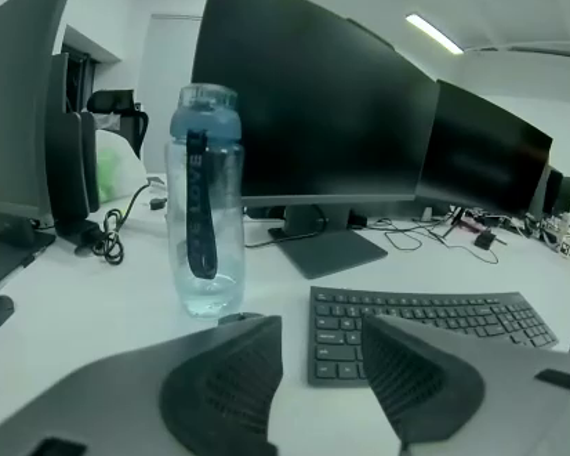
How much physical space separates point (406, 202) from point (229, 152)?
0.639m

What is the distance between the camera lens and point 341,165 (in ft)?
1.149

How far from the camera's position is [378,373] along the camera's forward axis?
0.249 feet

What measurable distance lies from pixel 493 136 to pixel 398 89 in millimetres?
435

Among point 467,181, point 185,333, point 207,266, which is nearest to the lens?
point 207,266

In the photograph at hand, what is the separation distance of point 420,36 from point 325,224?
432.8 centimetres

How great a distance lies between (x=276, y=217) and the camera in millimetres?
532

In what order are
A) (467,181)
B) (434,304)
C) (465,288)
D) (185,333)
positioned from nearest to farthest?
(185,333)
(434,304)
(465,288)
(467,181)

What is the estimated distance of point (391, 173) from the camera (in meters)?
0.418

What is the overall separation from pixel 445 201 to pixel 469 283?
13.22 inches

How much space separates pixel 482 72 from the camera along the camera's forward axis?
87.29 inches

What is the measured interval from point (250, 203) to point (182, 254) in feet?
0.442

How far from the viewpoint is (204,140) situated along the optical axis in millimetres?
162

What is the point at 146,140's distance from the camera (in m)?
2.254

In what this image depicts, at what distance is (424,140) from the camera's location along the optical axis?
42.4 centimetres

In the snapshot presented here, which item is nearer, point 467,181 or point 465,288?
point 465,288

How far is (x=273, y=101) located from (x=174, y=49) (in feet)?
9.278

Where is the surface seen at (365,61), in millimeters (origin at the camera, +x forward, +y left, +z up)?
(276, -127, 284)

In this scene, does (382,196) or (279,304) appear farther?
(382,196)

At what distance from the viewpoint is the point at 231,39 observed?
0.200 m

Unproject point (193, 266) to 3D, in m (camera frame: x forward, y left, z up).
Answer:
(0.181, 0.081, -0.034)

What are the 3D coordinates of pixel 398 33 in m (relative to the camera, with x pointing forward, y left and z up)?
(2.236, -1.693, 3.120)

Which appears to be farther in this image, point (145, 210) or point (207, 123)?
point (145, 210)
